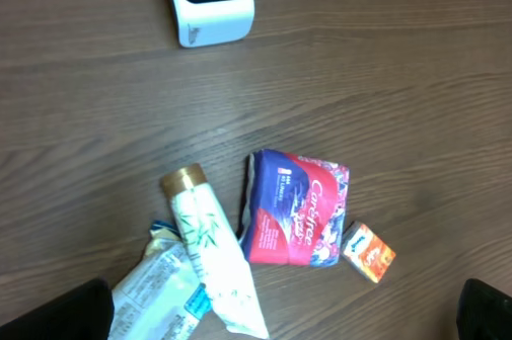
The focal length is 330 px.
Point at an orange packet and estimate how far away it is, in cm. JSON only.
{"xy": [369, 254], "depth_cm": 45.7}
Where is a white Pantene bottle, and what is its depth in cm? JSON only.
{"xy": [220, 265], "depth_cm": 36.4}
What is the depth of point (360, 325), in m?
0.480
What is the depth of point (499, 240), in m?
0.570
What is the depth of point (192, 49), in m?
0.409
